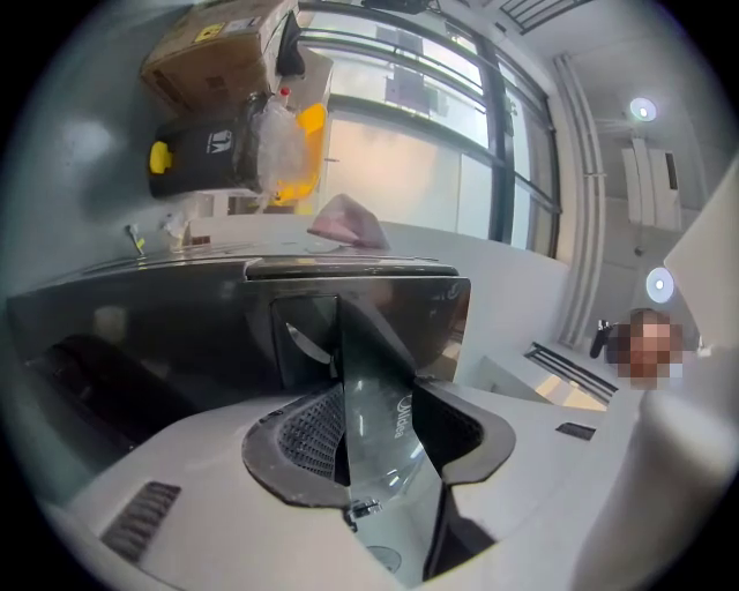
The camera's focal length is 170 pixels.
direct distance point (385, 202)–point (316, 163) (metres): 0.86
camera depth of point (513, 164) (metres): 1.48
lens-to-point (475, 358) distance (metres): 1.61
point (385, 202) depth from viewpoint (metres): 1.29
